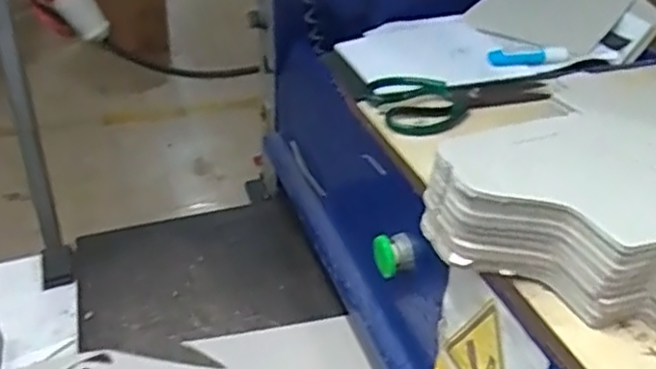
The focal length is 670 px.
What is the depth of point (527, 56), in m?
0.847
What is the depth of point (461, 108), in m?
0.754
